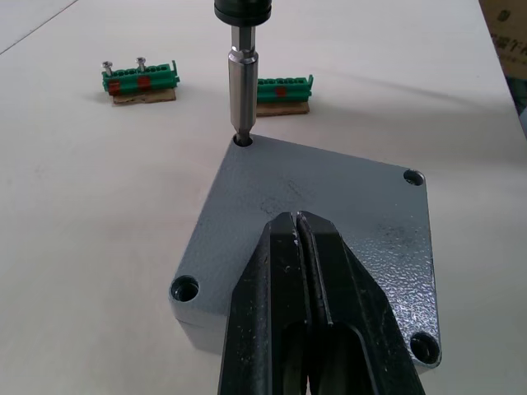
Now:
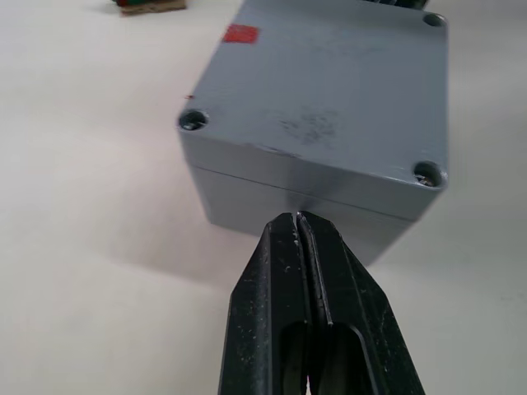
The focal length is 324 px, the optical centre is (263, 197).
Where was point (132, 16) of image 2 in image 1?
[124, 106]
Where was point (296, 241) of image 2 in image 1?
on the gripper
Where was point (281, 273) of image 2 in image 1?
on the gripper
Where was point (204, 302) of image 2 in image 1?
out of view
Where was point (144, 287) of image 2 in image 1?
out of view
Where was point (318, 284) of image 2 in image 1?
on the gripper
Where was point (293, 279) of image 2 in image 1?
on the gripper
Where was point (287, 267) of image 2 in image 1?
on the gripper
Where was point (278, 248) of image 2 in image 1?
on the gripper
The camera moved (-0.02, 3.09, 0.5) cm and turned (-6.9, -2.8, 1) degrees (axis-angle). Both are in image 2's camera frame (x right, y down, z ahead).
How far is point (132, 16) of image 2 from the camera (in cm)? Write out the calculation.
In image 1: (124, 106)
Lens distortion: small
Without the rotation = (124, 106) rotated by (6.9, 2.8, -1) degrees = (135, 67)
Shift in y = 67 - 16 = 51 px
Pixels from centre = 67 - 197 = -130 px
Depth = (focal length * move down - pixels from centre * move ahead) / shift = (324 * 3.09 - (-130) * 0.5) / 51 = (1001.16 - (-65)) / 51 = 1066.16 / 51 = 20.9 cm
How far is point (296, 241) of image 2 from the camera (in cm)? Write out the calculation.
In image 1: it moves with the camera, so can't triangulate
Depth by eye: about 8.3 cm
